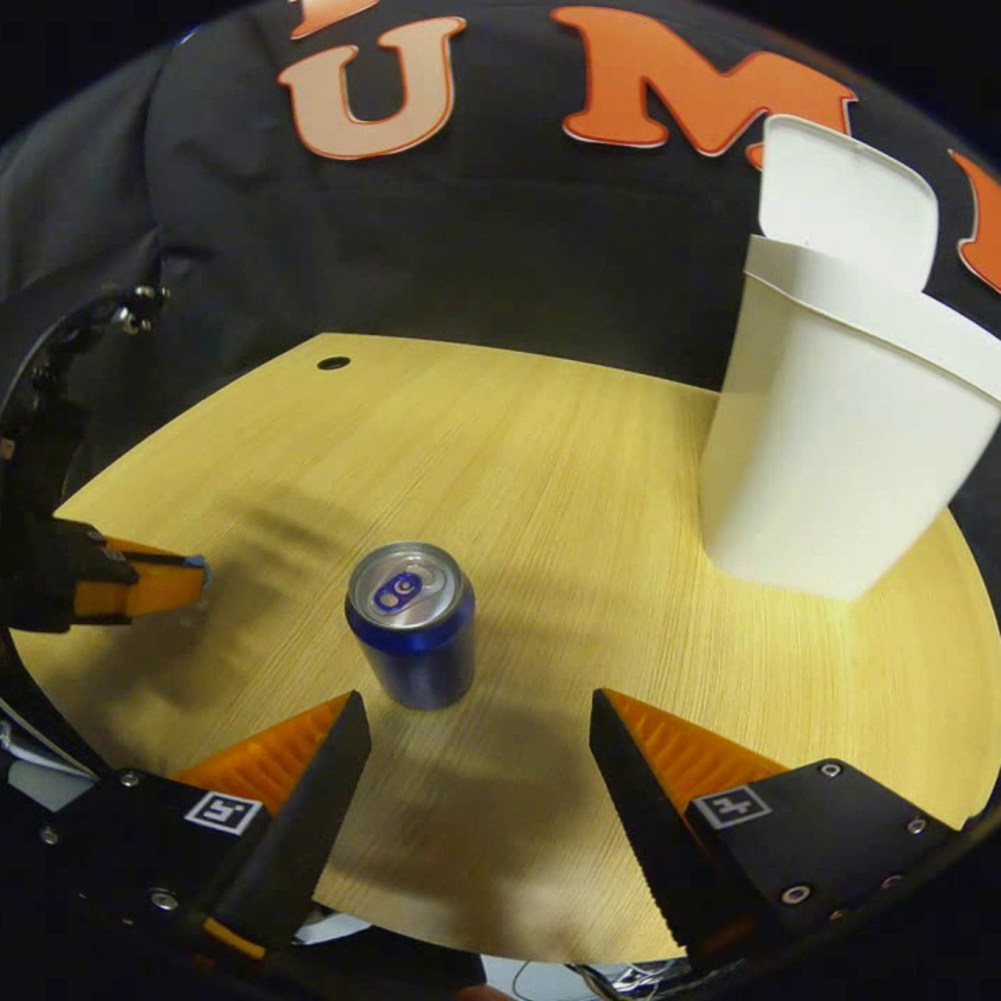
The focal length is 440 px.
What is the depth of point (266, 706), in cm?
23.4
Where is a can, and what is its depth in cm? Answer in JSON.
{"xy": [409, 592], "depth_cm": 17.6}
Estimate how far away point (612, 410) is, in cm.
48.1
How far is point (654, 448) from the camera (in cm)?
42.9
